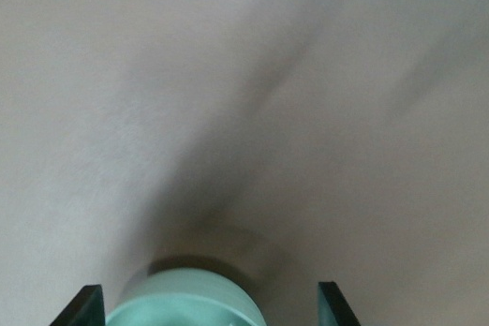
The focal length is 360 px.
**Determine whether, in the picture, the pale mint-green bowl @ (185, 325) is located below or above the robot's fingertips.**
Below.

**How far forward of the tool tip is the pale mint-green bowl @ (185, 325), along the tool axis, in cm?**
Approx. 12.2 cm.

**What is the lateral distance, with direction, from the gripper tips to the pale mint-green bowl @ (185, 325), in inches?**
1.2 in left.

